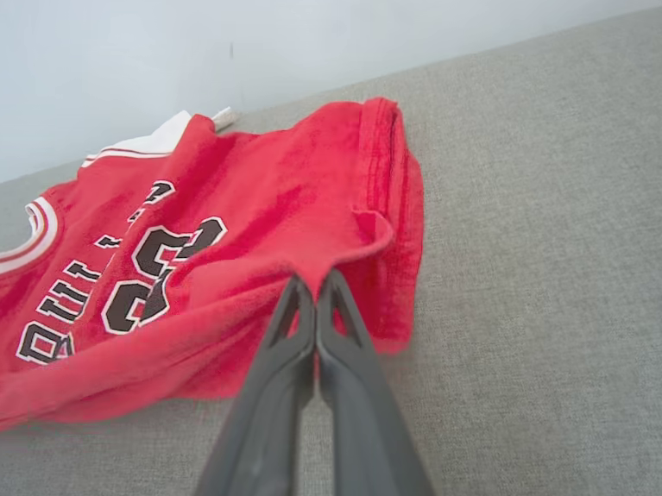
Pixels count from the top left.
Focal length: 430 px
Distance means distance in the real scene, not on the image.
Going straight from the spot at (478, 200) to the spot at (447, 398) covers 12 centimeters.
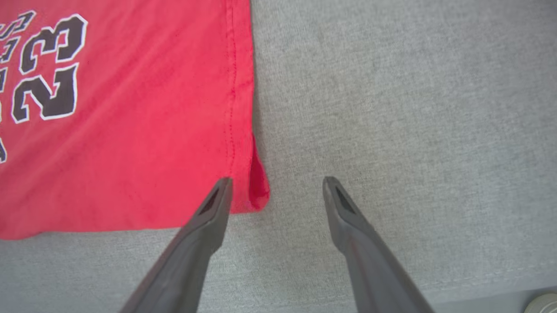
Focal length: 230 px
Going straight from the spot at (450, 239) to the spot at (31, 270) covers 30 centimeters.
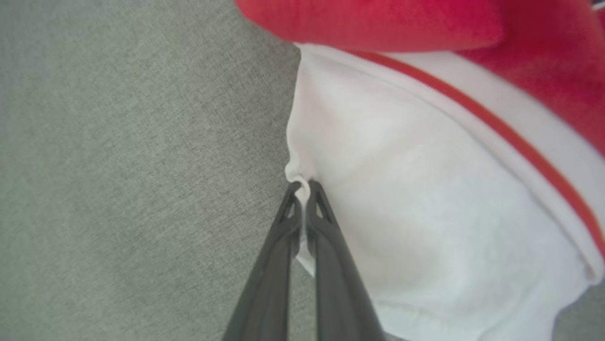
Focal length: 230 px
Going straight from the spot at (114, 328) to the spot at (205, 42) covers 15 centimeters.
